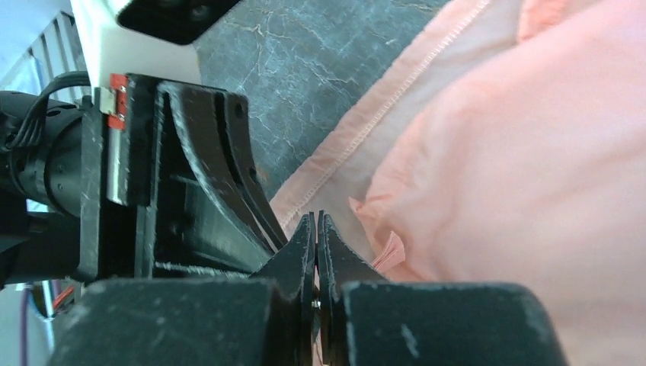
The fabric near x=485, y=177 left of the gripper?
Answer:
No.
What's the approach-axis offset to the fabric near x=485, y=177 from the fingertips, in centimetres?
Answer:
Close to 3.6 centimetres.
